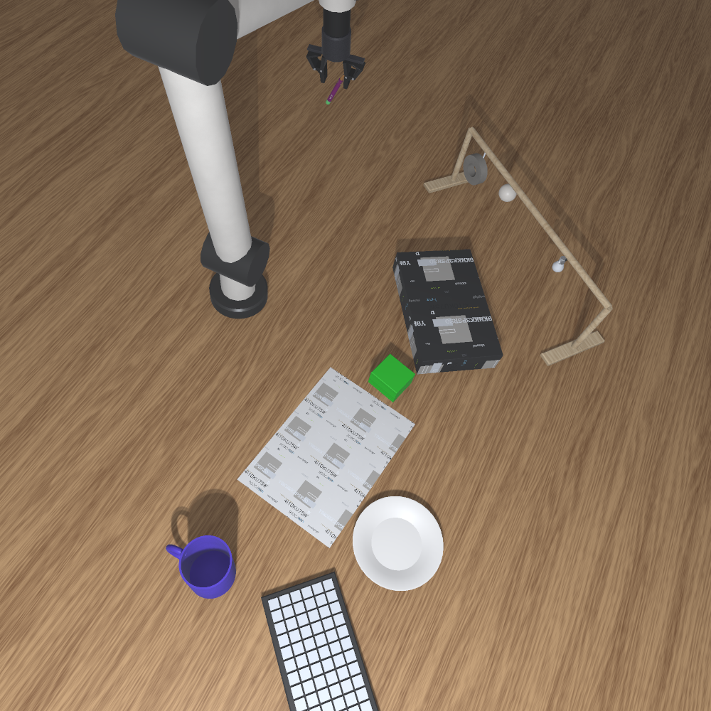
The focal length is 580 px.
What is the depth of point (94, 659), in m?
0.91
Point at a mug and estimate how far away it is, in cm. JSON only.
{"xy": [205, 566], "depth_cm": 99.3}
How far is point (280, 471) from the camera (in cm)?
109.3
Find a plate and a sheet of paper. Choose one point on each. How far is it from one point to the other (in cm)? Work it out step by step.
Plate: at (397, 543), depth ≈ 105.1 cm
Sheet of paper: at (327, 456), depth ≈ 111.8 cm
Gap in the image plane ≈ 19.5 cm
Depth gap = 111.8 - 105.1 = 6.7 cm
Distance = √(gap in the image plane² + depth gap²) = √(19.5² + 6.7²) = 20.6 cm
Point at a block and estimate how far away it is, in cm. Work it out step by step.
Pixel: (391, 377)
Opposite edges: (379, 391), (402, 364)
Apparent size = √((402 - 379)² + (391 - 364)²) = 35 px
True size ≈ 7.2 cm
Distance = focal length · true size / apparent size = 580 · 7.2 / 35 = 119.3 cm
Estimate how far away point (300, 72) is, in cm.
166.2
